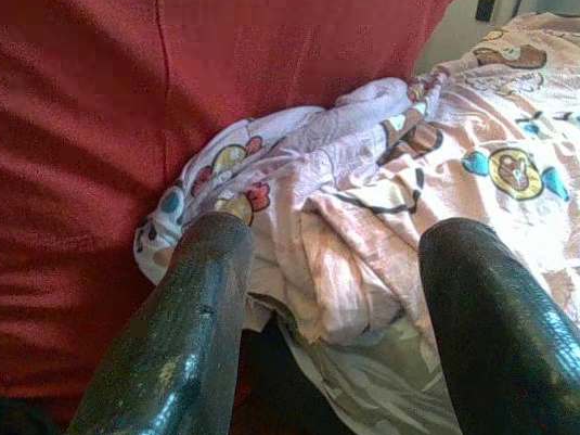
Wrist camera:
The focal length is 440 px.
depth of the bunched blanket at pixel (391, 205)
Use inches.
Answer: 19.9 inches
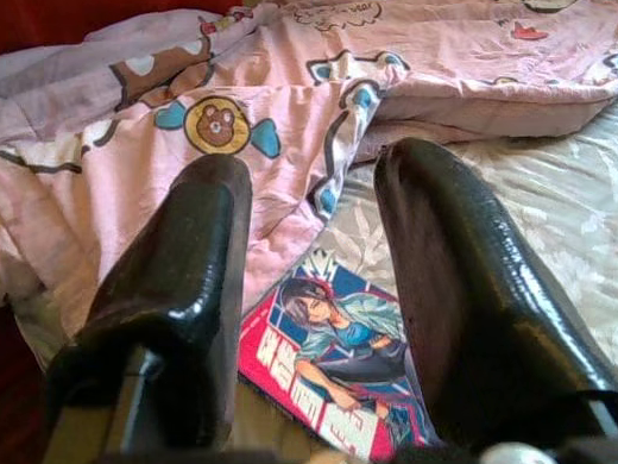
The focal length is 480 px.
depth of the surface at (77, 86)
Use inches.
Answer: 24.0 inches
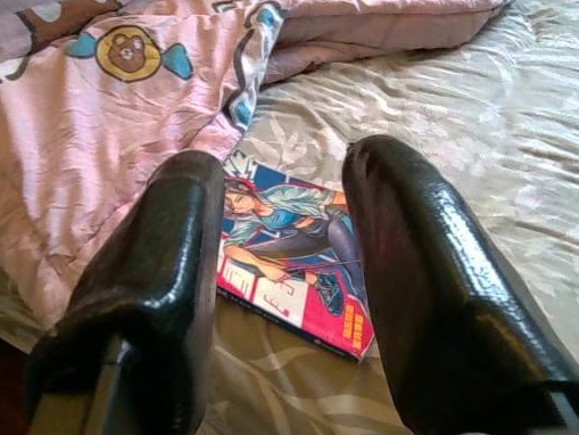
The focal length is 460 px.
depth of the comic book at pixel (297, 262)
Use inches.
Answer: 15.3 inches
